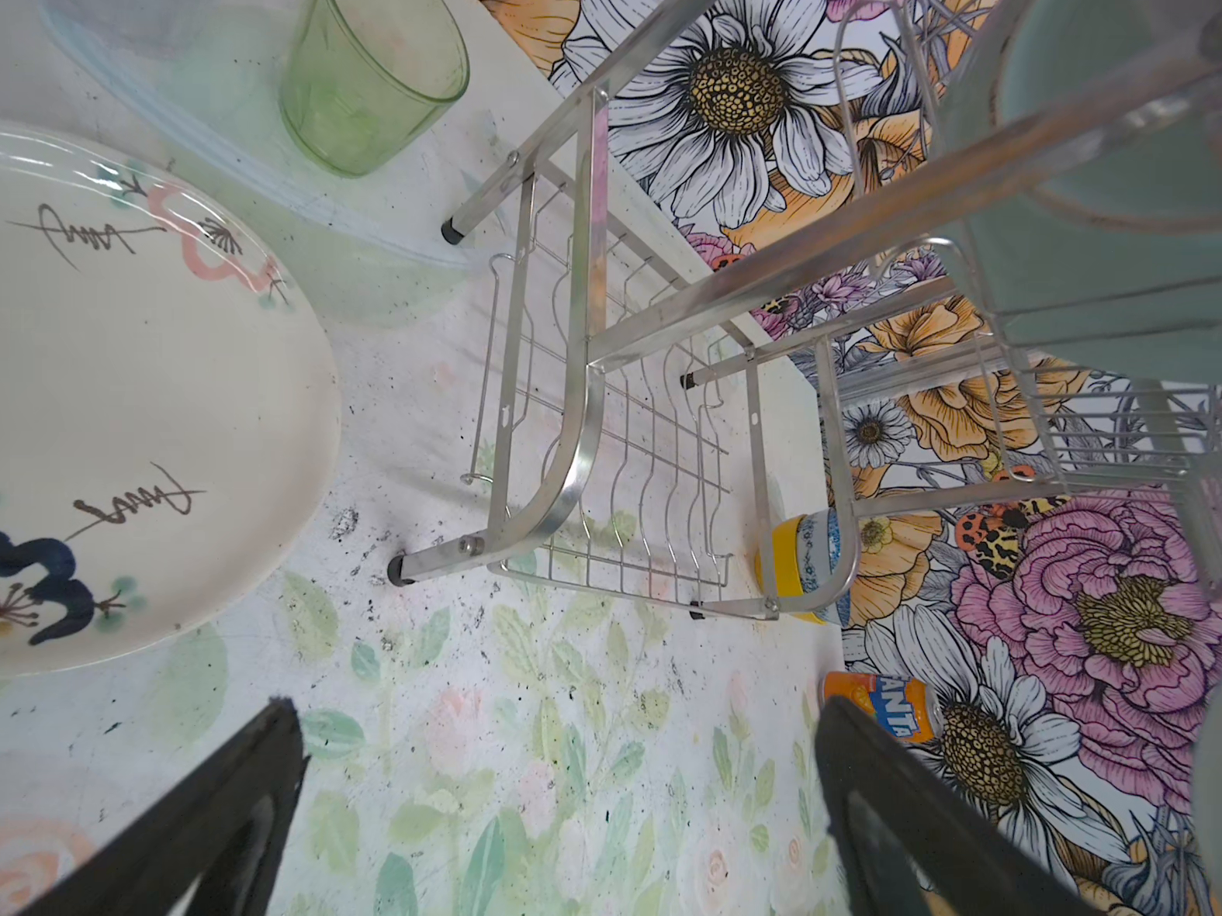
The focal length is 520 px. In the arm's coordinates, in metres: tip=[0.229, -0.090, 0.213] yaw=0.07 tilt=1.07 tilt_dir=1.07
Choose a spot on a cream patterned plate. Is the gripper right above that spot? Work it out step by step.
Cream patterned plate: pixel (77, 389)
Spot straight below the gripper: (228, 686)
Error right in the picture ≈ -0.076 m
Error up in the picture ≈ 0.107 m
Picture right, in the arm's axes = (cos(yaw), sin(yaw)) = (cos(0.07), sin(0.07)) = (0.998, 0.070)
Picture up, in the arm's axes = (-sin(yaw), cos(yaw)) = (-0.070, 0.998)
Move = error right · picture right + error up · picture up = -0.076 · (0.998, 0.070) + 0.107 · (-0.070, 0.998) = (-0.083, 0.101) m
New position = tip + move = (0.229, -0.090) + (-0.083, 0.101) = (0.146, 0.011) m
Length of the move = √((-0.083)² + 0.101²) = 0.131 m
Lined up (within 0.02 m)? 0.131 ≥ 0.02, so no
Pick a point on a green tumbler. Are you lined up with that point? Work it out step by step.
Green tumbler: pixel (368, 73)
Spot straight below the gripper: (228, 686)
Error right in the picture ≈ -0.012 m (measured in the arm's xy plane; from this camera angle, the point appears right of the landing spot)
Error up in the picture ≈ 0.257 m
Picture right, in the arm's axes = (cos(yaw), sin(yaw)) = (cos(0.07), sin(0.07)) = (0.998, 0.070)
Picture up, in the arm's axes = (-sin(yaw), cos(yaw)) = (-0.070, 0.998)
Move = error right · picture right + error up · picture up = -0.012 · (0.998, 0.070) + 0.257 · (-0.070, 0.998) = (-0.030, 0.256) m
New position = tip + move = (0.229, -0.090) + (-0.030, 0.256) = (0.199, 0.166) m
Length of the move = √((-0.030)² + 0.256²) = 0.258 m
Lined up (within 0.02 m)? 0.258 ≥ 0.02, so no
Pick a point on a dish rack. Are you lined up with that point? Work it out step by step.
Dish rack: pixel (586, 348)
Spot straight below the gripper: (228, 686)
Error right in the picture ≈ 0.069 m
Error up in the picture ≈ 0.121 m
Picture right, in the arm's axes = (cos(yaw), sin(yaw)) = (cos(0.07), sin(0.07)) = (0.998, 0.070)
Picture up, in the arm's axes = (-sin(yaw), cos(yaw)) = (-0.070, 0.998)
Move = error right · picture right + error up · picture up = 0.069 · (0.998, 0.070) + 0.121 · (-0.070, 0.998) = (0.060, 0.126) m
New position = tip + move = (0.229, -0.090) + (0.060, 0.126) = (0.289, 0.036) m
Length of the move = √(0.060² + 0.126²) = 0.140 m
Lined up (within 0.02 m)? 0.140 ≥ 0.02, so no
